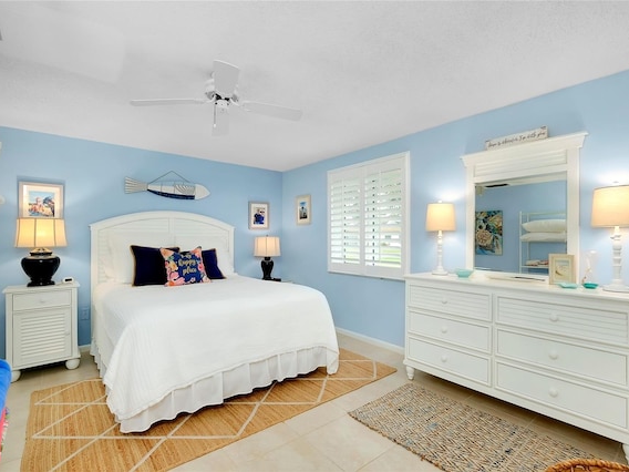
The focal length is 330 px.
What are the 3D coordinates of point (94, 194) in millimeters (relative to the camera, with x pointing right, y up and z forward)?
(-2512, 475, 3805)

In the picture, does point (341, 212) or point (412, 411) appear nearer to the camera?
point (412, 411)

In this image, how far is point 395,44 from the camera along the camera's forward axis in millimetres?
1915

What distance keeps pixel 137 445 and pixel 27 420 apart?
943 mm

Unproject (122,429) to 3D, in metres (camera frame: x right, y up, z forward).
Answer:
(-1.21, -1.22, 2.10)

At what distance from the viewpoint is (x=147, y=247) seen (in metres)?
3.75

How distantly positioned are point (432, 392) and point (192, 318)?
6.59 ft

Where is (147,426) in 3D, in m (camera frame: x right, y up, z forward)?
(-1.07, -1.22, 2.13)

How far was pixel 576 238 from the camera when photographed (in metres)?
2.41

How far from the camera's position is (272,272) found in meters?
5.46

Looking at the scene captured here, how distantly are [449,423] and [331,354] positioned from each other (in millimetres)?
1128

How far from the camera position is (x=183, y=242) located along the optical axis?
13.8 ft

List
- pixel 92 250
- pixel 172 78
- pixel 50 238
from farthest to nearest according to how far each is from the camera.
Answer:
pixel 92 250
pixel 50 238
pixel 172 78

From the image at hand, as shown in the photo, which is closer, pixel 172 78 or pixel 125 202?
pixel 172 78

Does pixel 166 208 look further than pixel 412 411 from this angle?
Yes

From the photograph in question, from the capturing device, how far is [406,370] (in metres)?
3.07

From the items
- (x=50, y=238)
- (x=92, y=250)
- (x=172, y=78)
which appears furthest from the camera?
(x=92, y=250)

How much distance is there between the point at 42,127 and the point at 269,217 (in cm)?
294

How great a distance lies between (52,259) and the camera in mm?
3192

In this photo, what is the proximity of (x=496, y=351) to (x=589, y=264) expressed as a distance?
87 cm

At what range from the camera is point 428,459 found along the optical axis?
6.26 feet

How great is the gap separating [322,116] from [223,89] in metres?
1.16

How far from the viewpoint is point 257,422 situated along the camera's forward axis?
229cm
